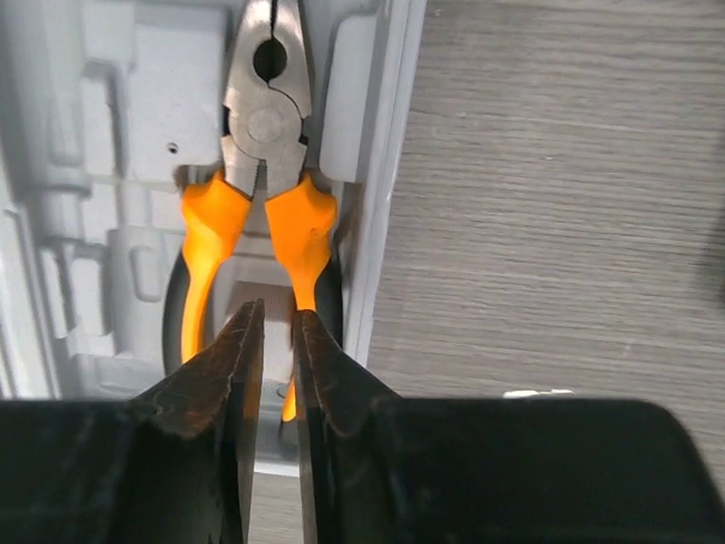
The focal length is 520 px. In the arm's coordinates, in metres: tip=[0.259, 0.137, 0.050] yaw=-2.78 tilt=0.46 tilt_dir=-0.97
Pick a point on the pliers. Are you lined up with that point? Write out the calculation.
Pliers: pixel (267, 91)
Going straight down, the gripper lands at: (288, 271)
Error right in the image ≈ -0.004 m
Error up in the image ≈ 0.060 m
Image right, in the arm's axes = (cos(yaw), sin(yaw)) = (cos(-2.78), sin(-2.78)) = (-0.935, -0.354)
Image up, in the arm's axes = (-sin(yaw), cos(yaw)) = (0.354, -0.935)
Move = error right × image right + error up × image up = -0.004 × (-0.935, -0.354) + 0.060 × (0.354, -0.935) = (0.025, -0.055) m
Target = tip + move = (0.259, 0.137) + (0.025, -0.055) = (0.284, 0.082) m
Distance to move = √(0.025² + (-0.055)²) = 0.060 m
Lined up (within 0.02 m)? 0.060 ≥ 0.02, so no
